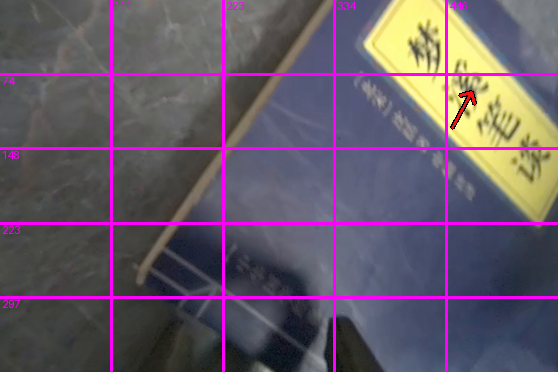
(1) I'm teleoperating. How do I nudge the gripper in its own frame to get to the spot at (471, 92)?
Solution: 2.9 inches right, 1.8 inches up, 2.0 inches forward
